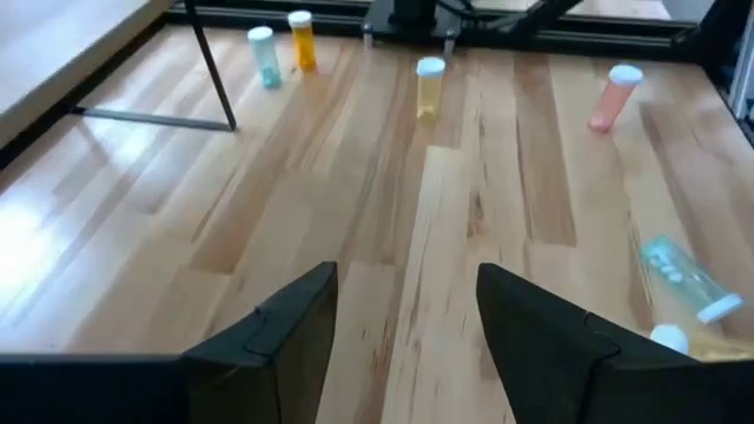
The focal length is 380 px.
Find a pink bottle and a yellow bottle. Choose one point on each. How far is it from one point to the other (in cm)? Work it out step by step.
Pink bottle: at (627, 75), depth ≈ 34.6 cm
Yellow bottle: at (430, 66), depth ≈ 36.1 cm
Gap across the image ≈ 17.9 cm
Depth gap = 36.1 − 34.6 = 1.5 cm
Distance = √(gap across the image² + depth gap²) = √(17.9² + 1.5²) = 18.0 cm
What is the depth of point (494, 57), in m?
0.48
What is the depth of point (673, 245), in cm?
29.3
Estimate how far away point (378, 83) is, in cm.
45.0
